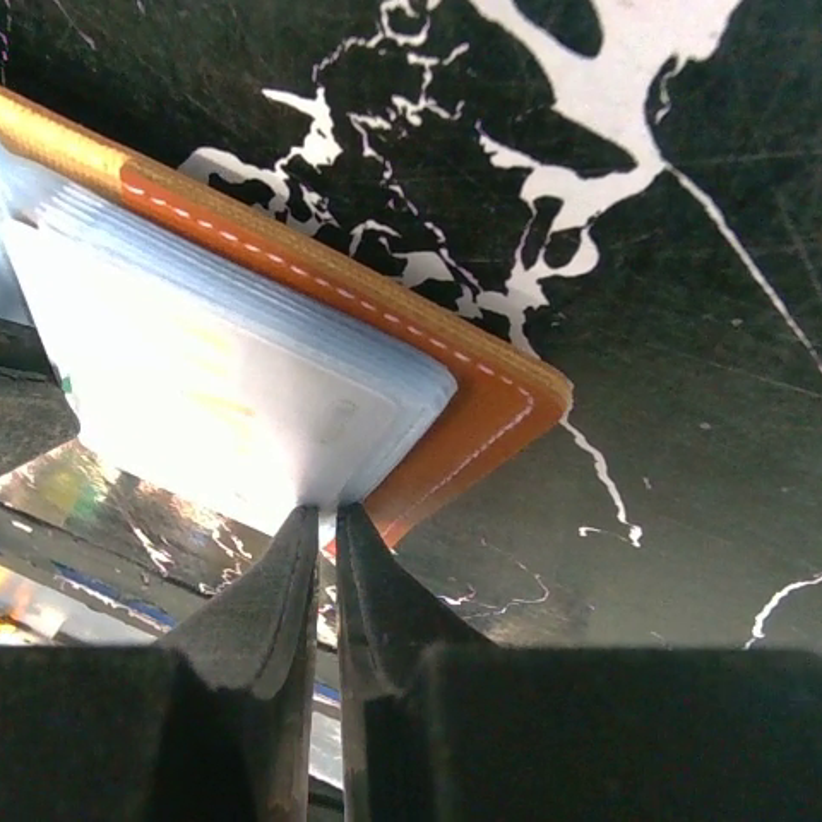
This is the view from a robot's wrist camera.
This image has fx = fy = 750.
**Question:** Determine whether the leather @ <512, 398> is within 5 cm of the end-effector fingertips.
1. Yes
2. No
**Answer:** 2.

